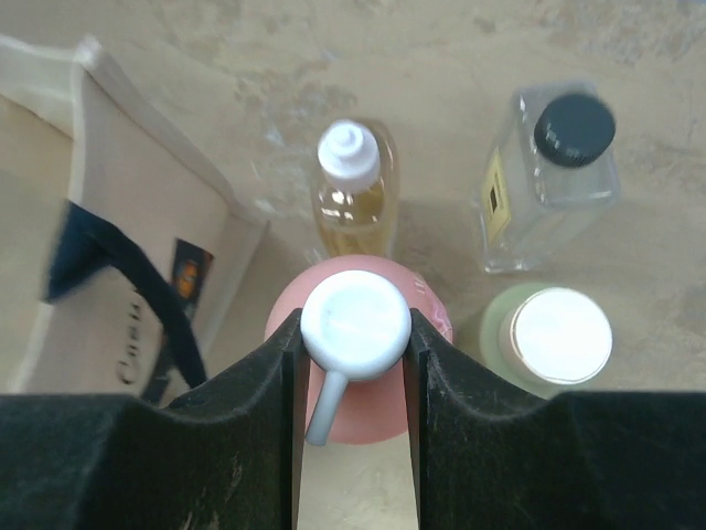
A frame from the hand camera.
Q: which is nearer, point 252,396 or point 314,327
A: point 252,396
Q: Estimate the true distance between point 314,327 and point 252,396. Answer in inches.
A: 1.6
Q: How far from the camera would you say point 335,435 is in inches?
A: 6.2
